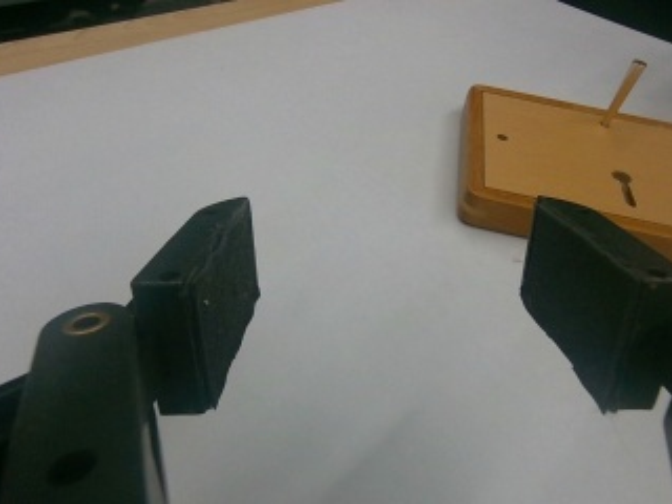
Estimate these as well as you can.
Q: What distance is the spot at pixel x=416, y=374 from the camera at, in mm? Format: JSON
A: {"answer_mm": 173}
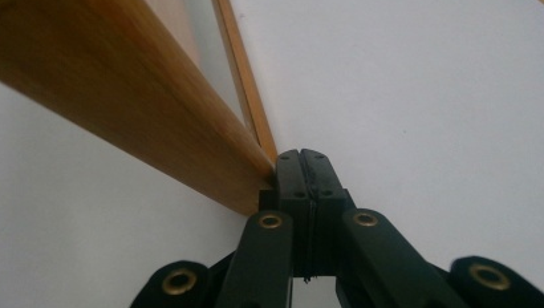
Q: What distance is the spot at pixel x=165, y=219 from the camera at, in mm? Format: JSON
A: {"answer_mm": 119}
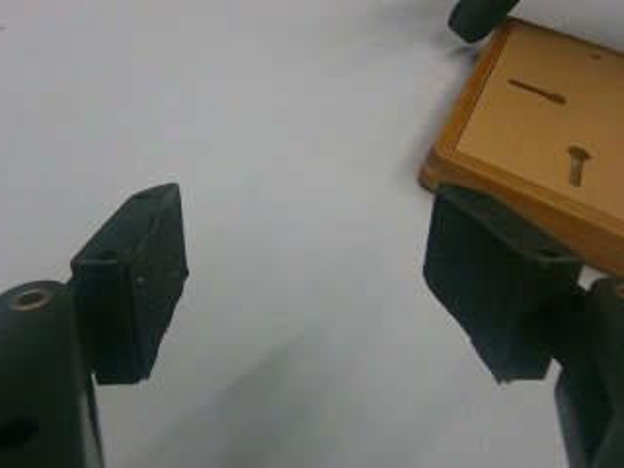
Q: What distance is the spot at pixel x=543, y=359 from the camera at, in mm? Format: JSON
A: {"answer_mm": 85}
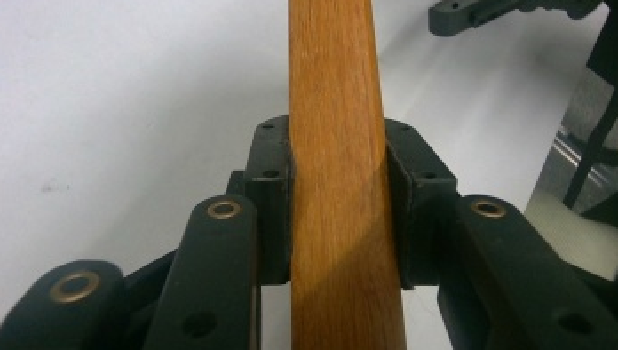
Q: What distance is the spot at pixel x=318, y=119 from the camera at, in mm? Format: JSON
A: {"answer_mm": 100}
